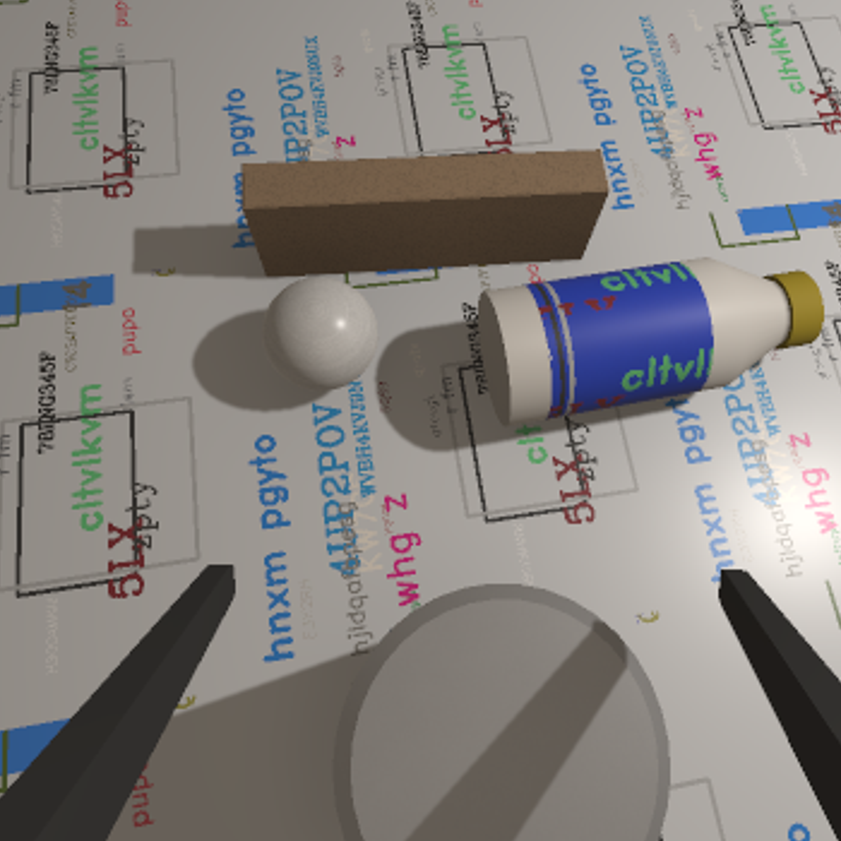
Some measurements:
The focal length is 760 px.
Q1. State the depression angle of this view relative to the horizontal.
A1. 72°

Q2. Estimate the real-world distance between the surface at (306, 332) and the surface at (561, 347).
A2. 4 inches

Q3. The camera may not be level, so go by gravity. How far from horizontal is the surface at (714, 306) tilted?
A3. 9°

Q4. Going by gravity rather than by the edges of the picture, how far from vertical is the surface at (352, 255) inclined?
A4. 0°

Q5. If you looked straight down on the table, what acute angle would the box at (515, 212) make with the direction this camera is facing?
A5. 83°

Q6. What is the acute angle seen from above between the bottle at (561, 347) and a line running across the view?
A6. 11°

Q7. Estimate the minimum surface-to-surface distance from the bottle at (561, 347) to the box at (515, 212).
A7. 1 inch

